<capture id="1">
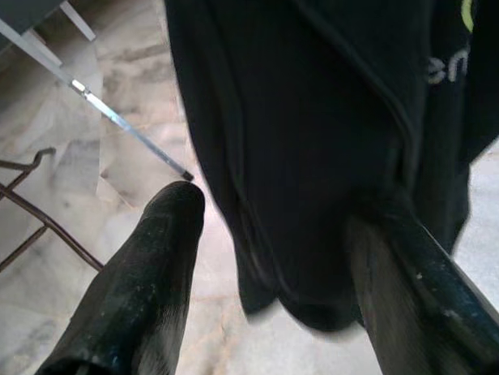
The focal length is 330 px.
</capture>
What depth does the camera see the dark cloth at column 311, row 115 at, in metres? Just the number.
0.088

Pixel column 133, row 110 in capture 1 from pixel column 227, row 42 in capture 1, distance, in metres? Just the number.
1.140

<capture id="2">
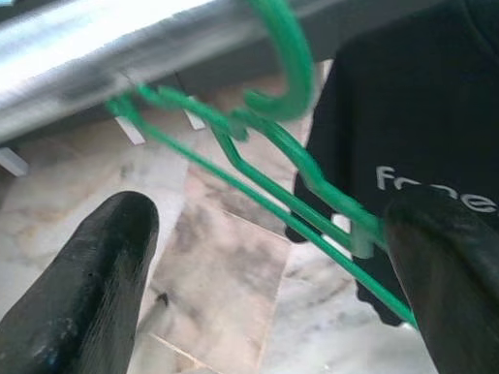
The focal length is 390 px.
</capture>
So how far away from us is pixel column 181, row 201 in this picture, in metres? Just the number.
1.037

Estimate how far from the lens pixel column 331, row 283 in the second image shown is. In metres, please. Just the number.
0.848

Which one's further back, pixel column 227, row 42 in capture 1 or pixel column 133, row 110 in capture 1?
pixel column 133, row 110 in capture 1

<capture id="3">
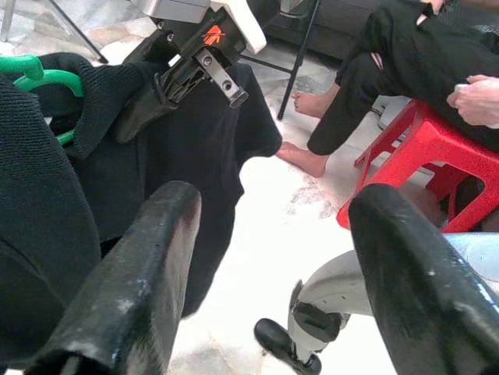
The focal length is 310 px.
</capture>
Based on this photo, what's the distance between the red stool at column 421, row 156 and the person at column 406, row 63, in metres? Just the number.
0.234

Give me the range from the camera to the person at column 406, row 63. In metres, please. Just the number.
0.748

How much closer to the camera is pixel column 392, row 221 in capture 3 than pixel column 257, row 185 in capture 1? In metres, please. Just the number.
0.024

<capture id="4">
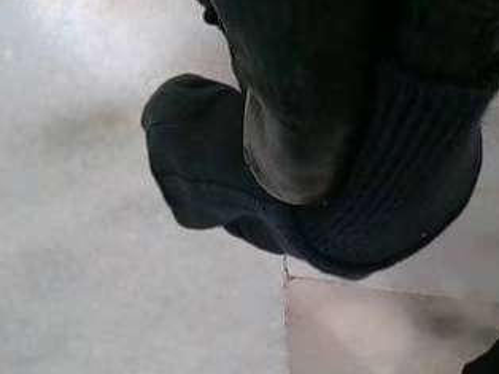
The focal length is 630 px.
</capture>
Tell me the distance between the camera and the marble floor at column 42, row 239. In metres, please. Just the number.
0.644

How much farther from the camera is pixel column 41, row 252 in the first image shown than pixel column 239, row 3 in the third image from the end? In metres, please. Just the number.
0.873

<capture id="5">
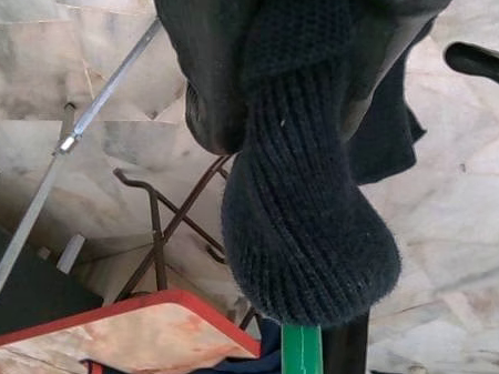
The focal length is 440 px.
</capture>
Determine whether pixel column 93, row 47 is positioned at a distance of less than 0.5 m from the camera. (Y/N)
N.

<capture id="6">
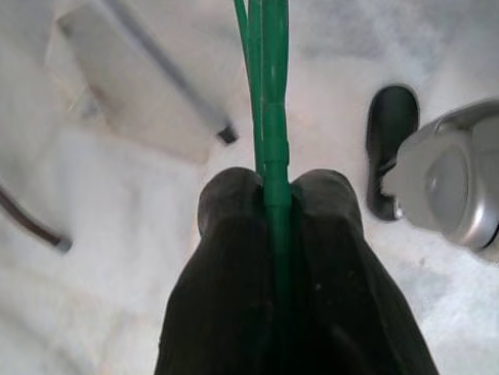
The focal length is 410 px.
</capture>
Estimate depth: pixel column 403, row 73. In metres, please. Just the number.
0.555

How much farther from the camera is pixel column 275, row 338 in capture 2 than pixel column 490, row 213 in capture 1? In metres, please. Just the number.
0.113

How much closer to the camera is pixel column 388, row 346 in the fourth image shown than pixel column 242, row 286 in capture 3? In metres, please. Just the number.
0.230

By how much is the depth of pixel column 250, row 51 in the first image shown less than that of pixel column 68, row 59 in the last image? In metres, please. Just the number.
0.558

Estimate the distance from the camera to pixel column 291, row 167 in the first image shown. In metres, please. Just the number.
0.095

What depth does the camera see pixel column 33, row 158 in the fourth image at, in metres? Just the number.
0.637

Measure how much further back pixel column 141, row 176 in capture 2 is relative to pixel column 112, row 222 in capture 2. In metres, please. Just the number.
1.032

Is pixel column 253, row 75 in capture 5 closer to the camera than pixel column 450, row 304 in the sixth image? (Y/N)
Y.

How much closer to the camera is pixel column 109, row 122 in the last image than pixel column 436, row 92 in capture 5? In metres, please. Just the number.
0.417

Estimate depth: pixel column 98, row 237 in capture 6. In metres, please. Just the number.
0.684

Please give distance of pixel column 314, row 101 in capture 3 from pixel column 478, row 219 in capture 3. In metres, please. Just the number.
0.597

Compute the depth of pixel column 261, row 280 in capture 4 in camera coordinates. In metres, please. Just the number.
0.639

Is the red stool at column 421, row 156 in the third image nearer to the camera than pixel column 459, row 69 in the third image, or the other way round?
pixel column 459, row 69 in the third image

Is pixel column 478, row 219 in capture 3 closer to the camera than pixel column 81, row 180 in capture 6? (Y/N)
N.

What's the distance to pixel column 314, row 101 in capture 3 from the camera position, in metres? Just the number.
1.051

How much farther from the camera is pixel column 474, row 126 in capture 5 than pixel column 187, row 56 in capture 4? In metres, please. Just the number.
0.479

